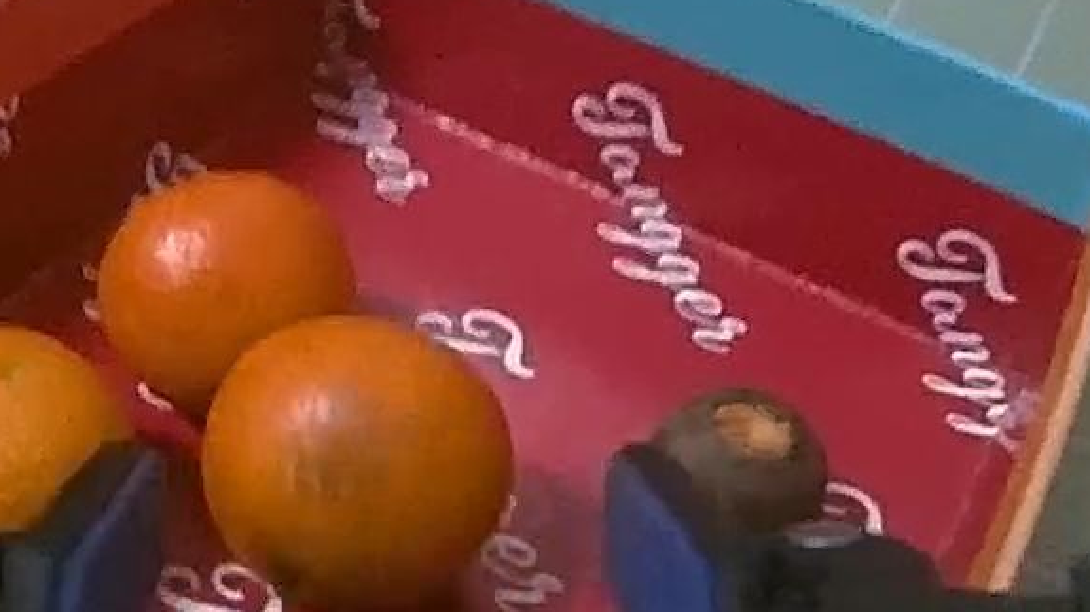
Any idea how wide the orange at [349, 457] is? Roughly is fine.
about 4 centimetres
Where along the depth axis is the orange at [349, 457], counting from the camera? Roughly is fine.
about 18 centimetres
